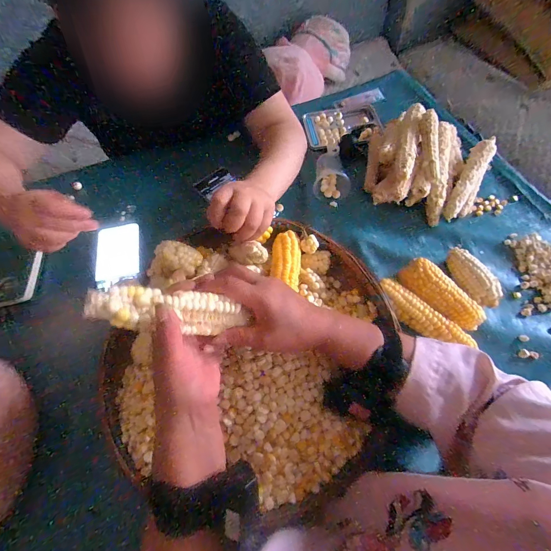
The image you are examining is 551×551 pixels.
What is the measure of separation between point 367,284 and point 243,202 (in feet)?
0.662

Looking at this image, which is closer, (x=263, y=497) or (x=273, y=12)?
(x=263, y=497)

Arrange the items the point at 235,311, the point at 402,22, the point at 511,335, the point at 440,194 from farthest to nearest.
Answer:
the point at 402,22 → the point at 440,194 → the point at 511,335 → the point at 235,311

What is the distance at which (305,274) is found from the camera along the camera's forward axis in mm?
438

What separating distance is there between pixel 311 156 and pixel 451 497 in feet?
1.781

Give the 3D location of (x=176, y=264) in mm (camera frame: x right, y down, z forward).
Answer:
(-130, -14, 390)

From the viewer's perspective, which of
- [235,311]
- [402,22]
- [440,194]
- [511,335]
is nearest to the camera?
[235,311]

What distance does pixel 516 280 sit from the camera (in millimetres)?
468

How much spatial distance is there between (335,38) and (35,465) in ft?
4.621

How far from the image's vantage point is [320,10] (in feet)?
3.545

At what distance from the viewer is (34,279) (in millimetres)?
483

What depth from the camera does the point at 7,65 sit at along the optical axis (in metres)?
0.506

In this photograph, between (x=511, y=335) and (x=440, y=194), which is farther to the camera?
(x=440, y=194)

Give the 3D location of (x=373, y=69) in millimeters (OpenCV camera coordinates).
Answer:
(399, -835, 1206)

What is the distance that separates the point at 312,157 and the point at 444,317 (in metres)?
0.371

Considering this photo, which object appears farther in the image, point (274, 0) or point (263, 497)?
point (274, 0)

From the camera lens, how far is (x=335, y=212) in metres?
0.540

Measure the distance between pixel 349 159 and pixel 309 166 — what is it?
0.078m

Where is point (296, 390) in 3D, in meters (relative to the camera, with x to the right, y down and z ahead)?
(0.024, 0.128, 0.329)

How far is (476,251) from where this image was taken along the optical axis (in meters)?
0.494

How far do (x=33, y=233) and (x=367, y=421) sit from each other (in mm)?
472

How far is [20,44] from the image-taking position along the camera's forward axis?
503 millimetres

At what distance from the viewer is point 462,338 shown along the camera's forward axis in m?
0.394
